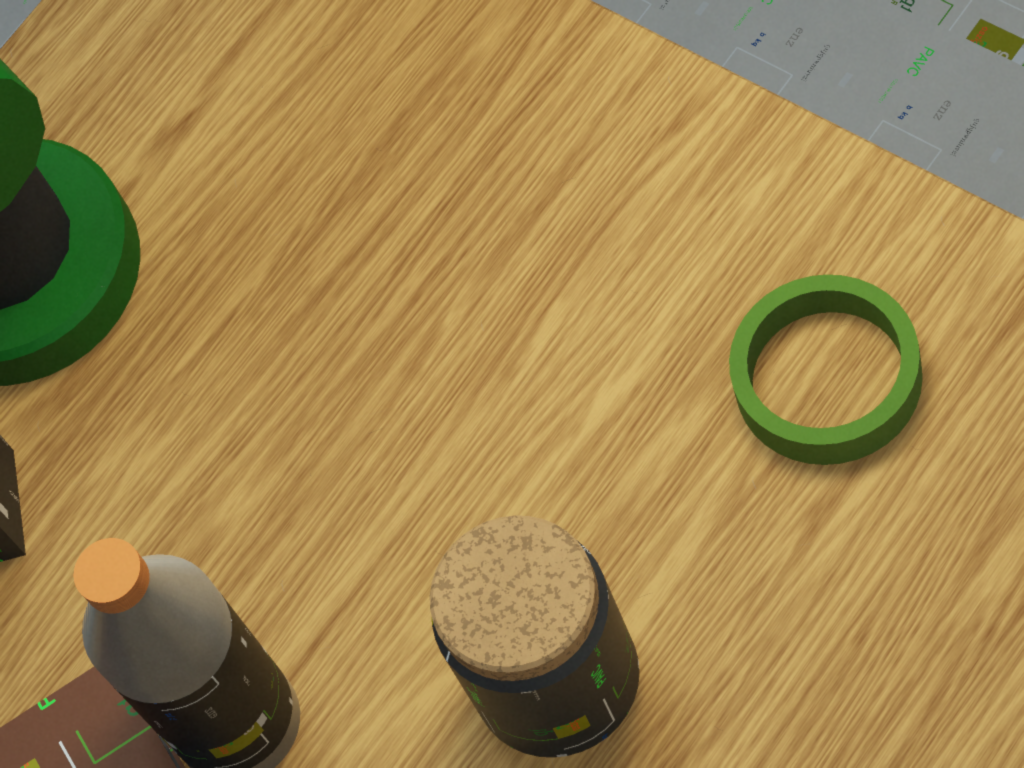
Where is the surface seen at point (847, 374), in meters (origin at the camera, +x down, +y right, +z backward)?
(-0.005, 0.168, -1.368)

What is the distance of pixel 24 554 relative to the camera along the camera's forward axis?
141.3cm

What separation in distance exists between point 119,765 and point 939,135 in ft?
4.00

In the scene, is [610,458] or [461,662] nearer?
[461,662]

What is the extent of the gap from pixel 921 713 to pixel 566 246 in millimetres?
318

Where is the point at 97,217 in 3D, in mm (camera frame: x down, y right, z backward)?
(-89, -221, -1457)

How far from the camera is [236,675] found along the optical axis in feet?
4.11

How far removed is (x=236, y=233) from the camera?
1.48 m

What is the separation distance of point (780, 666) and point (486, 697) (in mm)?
155

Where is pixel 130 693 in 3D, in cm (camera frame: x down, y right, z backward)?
(13.9, -17.1, -122.6)

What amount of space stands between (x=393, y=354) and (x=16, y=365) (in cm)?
20.0

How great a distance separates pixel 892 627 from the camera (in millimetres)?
1305

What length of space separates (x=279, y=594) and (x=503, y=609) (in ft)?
0.63

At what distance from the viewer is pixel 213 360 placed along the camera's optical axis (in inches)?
56.87

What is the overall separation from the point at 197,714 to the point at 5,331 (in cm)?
28.6

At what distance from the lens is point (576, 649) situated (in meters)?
1.22

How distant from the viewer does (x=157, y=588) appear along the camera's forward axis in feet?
3.92

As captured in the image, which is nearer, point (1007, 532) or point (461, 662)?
point (461, 662)

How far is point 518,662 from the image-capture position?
3.963 feet

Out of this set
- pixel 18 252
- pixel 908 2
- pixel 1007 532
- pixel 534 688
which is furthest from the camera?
pixel 908 2

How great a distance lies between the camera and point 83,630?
4.031 ft

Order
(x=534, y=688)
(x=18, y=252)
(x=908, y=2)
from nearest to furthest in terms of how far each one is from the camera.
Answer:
(x=534, y=688) → (x=18, y=252) → (x=908, y=2)
